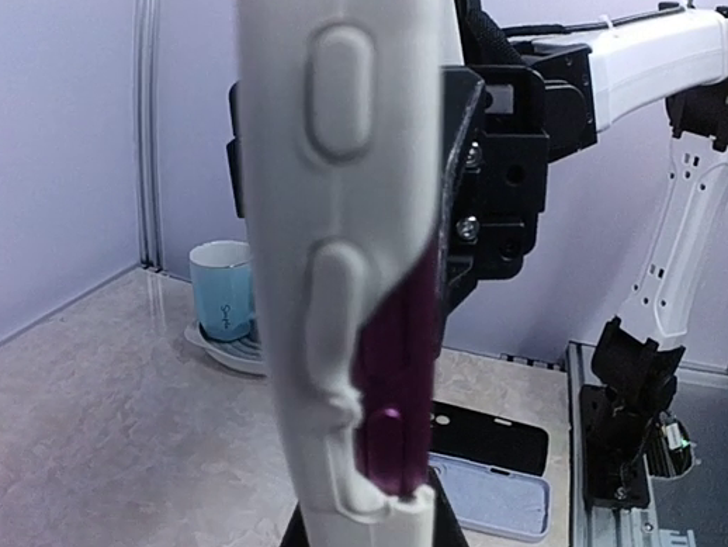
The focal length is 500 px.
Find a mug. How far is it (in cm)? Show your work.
Position in the image: (219, 265)
Edge pixels: (218, 242), (225, 340)
Apparent size = √((225 − 218)² + (340 − 242)²) = 98 px
Real size ≈ 12.4 cm
Depth = focal length × real size / apparent size = 500 × 12.4 / 98 = 63.3 cm
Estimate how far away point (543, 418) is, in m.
0.525
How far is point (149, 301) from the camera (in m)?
0.702
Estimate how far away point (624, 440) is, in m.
0.441
